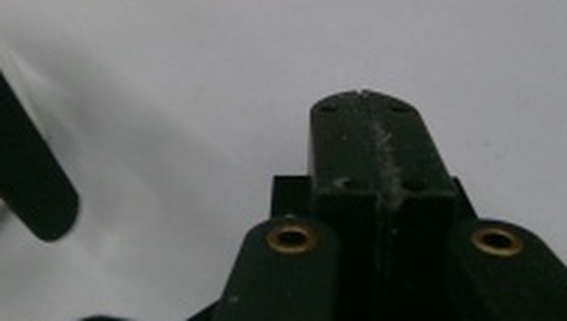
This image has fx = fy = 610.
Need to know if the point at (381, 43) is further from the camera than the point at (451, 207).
yes

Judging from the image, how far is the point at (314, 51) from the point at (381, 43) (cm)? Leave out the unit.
2.6

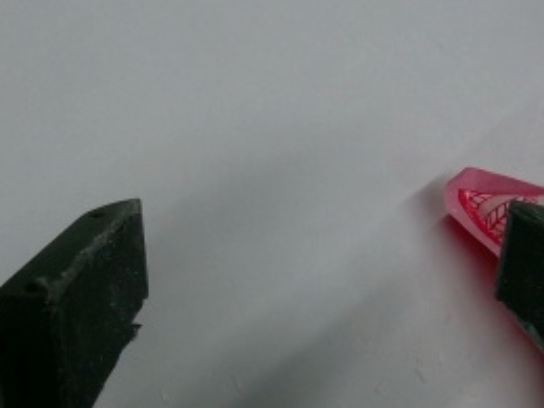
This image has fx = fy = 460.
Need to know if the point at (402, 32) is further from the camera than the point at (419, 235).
yes

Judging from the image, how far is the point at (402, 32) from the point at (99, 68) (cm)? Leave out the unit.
14.3

